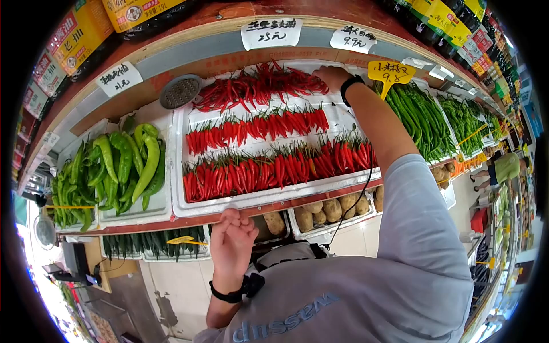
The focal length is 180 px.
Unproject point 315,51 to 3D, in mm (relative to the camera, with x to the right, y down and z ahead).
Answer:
(117, -426, 477)

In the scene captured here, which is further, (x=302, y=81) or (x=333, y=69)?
(x=302, y=81)

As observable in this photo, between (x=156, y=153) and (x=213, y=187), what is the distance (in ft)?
0.647

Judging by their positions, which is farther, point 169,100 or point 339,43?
point 169,100

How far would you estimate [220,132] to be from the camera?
0.458m

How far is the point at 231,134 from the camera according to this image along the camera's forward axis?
0.461 meters

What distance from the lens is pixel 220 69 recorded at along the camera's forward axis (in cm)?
47.0

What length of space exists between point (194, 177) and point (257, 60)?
41.3 centimetres

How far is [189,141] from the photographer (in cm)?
44.0

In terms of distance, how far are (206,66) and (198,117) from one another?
174 millimetres

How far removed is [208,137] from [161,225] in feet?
0.928

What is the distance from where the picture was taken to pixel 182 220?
0.410 meters

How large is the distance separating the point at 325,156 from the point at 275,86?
271mm

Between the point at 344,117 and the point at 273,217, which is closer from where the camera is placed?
the point at 344,117

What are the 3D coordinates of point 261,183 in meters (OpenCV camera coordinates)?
(-0.046, 0.015, 0.410)

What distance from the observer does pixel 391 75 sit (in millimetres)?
277

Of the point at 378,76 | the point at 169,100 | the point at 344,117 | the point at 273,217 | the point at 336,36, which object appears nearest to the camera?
the point at 336,36

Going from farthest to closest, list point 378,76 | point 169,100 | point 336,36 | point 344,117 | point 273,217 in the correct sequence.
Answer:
point 273,217 > point 344,117 > point 169,100 > point 378,76 > point 336,36

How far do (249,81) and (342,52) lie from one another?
1.154 feet

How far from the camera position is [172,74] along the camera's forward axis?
43.4 centimetres

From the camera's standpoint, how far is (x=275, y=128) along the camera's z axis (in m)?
0.474

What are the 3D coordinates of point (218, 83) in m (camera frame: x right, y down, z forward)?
(-0.194, -0.291, 0.468)

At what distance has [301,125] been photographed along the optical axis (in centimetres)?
47.3
